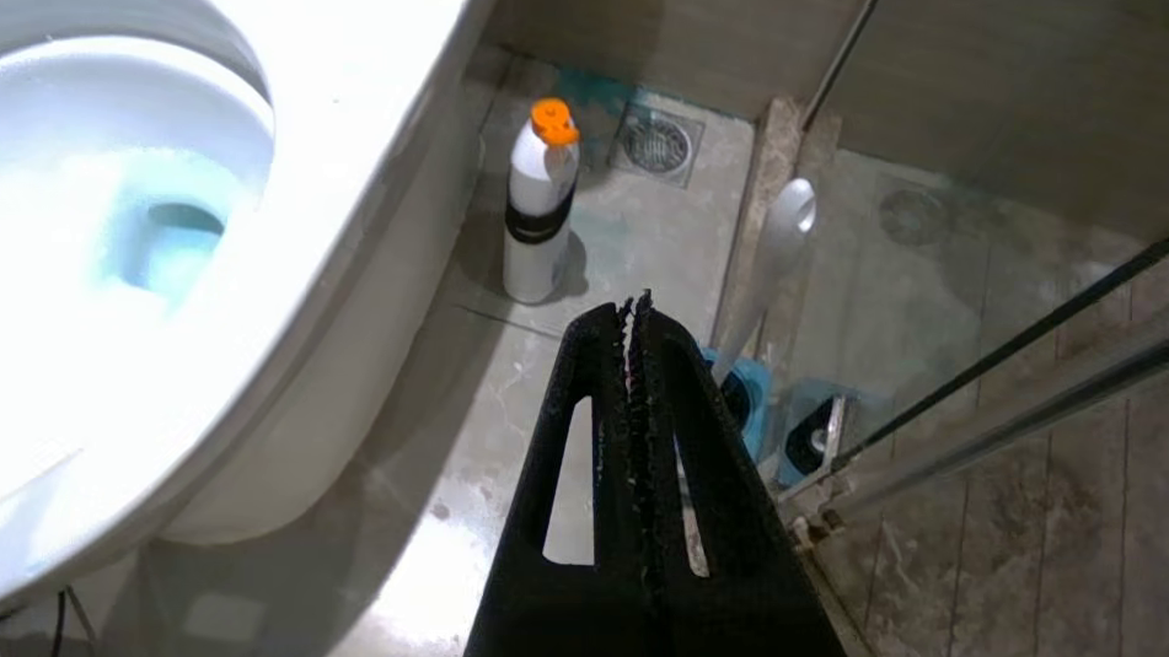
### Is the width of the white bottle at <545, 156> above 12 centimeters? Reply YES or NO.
NO

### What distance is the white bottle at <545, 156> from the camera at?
It's roughly 25.9 inches from the lens.

